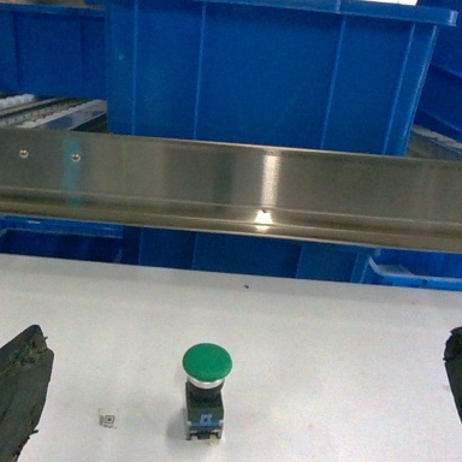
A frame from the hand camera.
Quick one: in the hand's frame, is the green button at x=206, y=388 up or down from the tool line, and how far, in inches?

down: 8.5

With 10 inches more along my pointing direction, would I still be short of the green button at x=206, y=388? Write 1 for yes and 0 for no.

0

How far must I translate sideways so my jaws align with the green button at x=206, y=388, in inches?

left: 0.4

